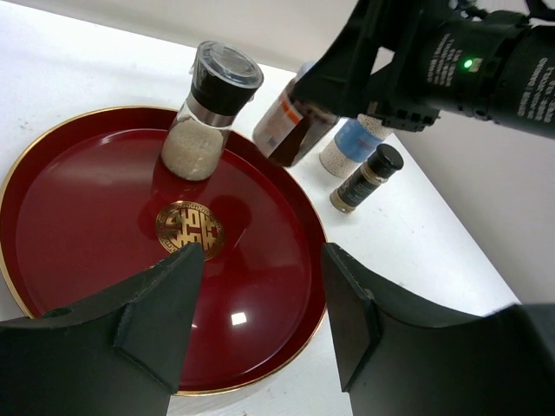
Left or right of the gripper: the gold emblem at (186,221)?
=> It's left for the gold emblem at (186,221).
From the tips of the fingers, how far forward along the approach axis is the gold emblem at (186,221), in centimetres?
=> Around 12.5 cm to go.
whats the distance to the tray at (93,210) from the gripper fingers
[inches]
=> roughly 8.3 in
